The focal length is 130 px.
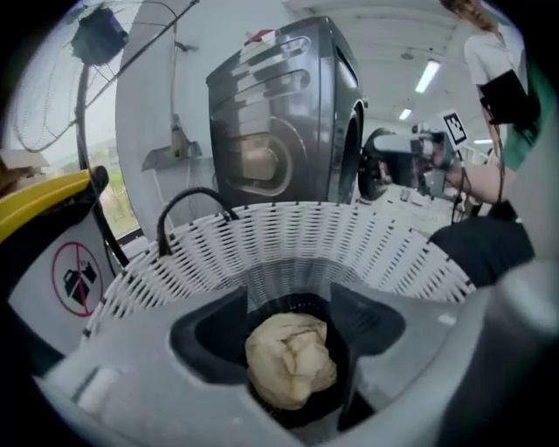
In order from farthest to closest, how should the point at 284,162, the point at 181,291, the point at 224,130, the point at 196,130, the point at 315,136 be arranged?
the point at 196,130, the point at 224,130, the point at 284,162, the point at 315,136, the point at 181,291

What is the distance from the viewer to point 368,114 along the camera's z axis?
385.4 centimetres

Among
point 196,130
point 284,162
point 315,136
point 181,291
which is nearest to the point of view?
point 181,291

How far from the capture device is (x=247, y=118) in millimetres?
314

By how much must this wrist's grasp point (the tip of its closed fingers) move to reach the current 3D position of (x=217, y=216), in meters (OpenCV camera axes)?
(-0.122, -0.062, 0.100)

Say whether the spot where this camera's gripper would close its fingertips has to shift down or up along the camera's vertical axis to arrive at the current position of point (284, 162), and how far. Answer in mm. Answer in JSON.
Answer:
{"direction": "up", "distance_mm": 207}

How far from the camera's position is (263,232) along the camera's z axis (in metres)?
0.257

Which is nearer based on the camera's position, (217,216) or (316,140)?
(217,216)

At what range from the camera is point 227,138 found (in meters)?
0.391

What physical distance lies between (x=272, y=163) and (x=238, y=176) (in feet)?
0.548

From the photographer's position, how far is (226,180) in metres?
0.492

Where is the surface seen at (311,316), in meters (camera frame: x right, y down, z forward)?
(0.080, 0.290, 0.343)

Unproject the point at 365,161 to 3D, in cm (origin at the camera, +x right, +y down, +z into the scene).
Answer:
(43.3, -31.9, 60.9)

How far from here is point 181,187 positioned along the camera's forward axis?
17.80 inches

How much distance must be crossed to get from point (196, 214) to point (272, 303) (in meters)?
0.496

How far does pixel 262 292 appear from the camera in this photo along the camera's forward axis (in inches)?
12.43

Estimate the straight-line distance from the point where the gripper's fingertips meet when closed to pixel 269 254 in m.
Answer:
0.176

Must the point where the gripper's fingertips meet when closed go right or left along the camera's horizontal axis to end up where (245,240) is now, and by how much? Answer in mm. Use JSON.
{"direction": "left", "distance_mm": 84}

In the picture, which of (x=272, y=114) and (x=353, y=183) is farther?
(x=353, y=183)

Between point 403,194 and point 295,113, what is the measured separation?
373.5 centimetres

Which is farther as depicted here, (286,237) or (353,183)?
(353,183)

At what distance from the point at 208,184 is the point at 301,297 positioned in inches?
23.15

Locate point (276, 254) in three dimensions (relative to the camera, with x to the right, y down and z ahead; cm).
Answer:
(-1.8, 7.4, 28.4)

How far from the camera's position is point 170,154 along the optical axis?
1.285 ft

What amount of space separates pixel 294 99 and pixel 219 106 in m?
0.302

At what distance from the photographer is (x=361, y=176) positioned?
2.174 ft

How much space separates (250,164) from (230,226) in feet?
0.833
